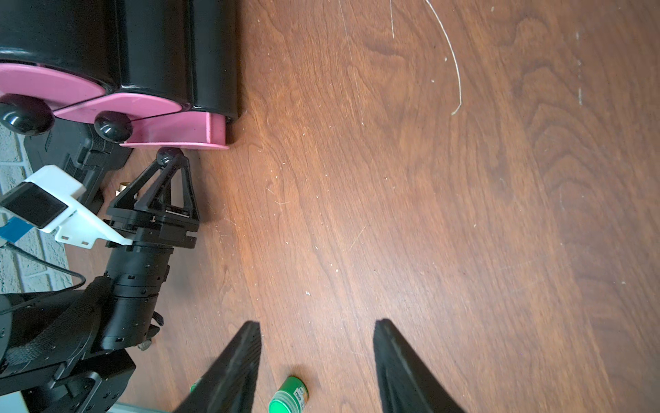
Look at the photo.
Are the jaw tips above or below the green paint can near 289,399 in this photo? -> above
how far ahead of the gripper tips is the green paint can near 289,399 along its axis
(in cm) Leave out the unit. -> 7.1
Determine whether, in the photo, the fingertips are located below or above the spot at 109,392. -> above
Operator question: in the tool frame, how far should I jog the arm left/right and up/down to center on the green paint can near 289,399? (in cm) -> left: 3.4, down: 19.7
